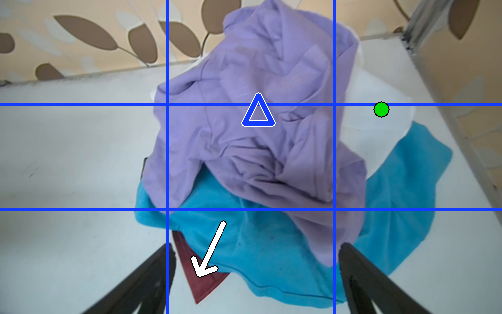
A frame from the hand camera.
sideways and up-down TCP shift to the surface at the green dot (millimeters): right by 175 and up by 29
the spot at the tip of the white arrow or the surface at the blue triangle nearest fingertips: surface at the blue triangle
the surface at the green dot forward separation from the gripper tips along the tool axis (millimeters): 178
